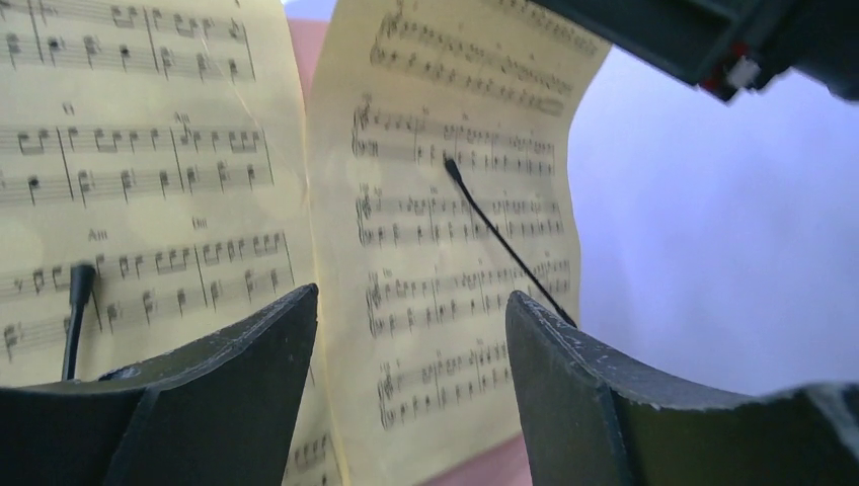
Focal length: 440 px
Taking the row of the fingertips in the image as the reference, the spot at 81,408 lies below it.
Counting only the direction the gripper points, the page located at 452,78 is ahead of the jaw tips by 5.1 inches.
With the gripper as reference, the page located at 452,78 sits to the right.
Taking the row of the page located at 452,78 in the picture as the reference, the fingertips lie below it.
